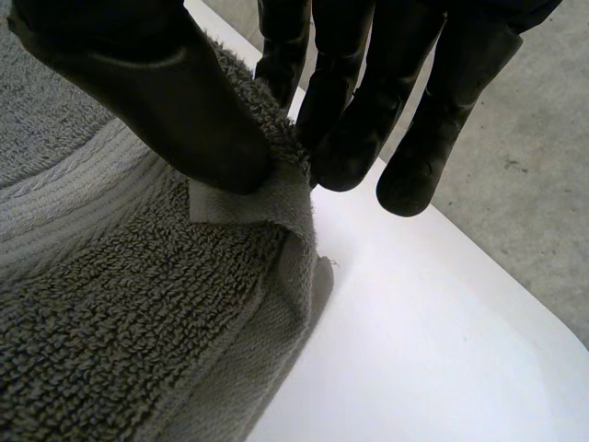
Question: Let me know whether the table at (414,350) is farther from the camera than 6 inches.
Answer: Yes.

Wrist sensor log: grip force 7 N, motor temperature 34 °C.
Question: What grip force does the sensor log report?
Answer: The log reports a grip force of 7 N.

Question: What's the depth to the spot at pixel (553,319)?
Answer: 18.1 inches.

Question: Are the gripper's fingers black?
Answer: Yes, the gripper's fingers are black.

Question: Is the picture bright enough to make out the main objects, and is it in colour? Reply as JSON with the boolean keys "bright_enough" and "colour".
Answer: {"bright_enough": true, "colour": true}

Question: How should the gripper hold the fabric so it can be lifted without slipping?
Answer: Pinch the edge firmly, then lift slowly.

